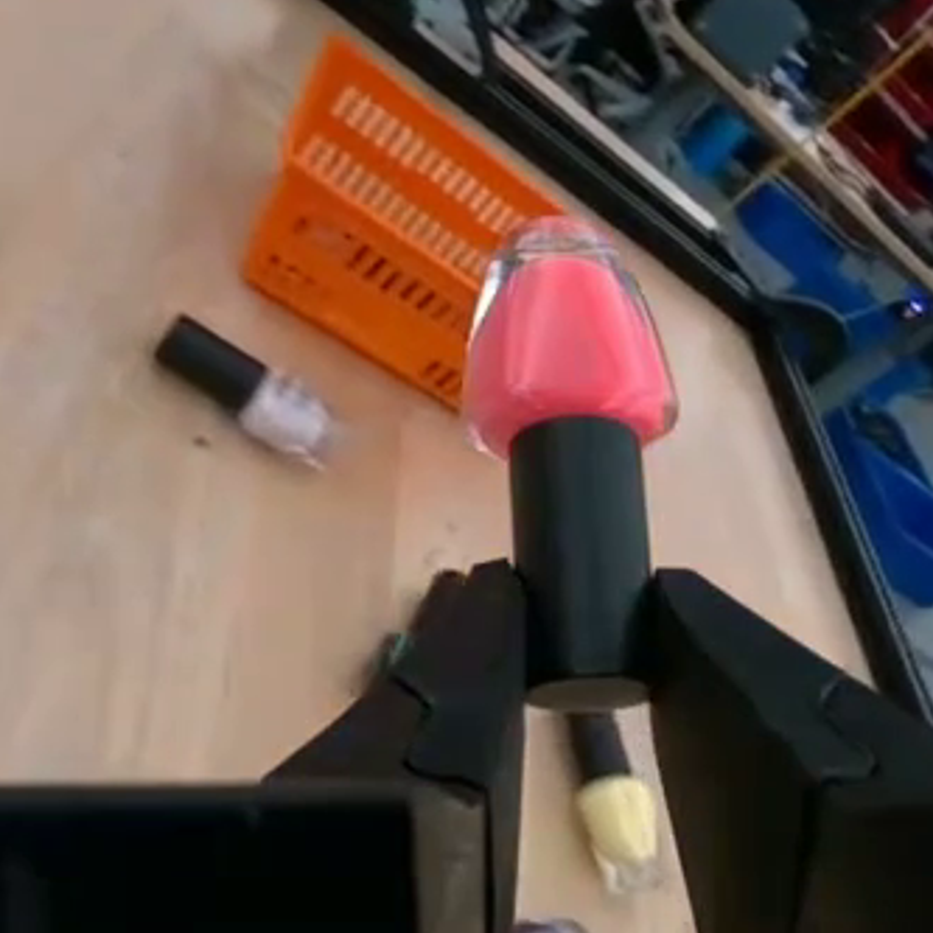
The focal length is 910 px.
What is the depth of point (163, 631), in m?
0.22
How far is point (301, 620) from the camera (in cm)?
24.8
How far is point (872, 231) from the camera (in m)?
2.33
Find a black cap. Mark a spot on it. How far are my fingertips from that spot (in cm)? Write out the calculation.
Where the fingertips would meet: at (577, 601), depth ≈ 10.9 cm
Black cap: at (194, 354), depth ≈ 26.5 cm
Forward = object depth - fingertip depth = 26.5 - 10.9 = 15.6 cm
Right of the fingertips ≈ -9.7 cm
Down from the fingertips ≈ -4.5 cm
Straight-line distance = sqrt(forward^2 + right^2 + down^2) = sqrt(15.6^2 + (-9.7)^2 + (-4.5)^2) = 18.9 cm
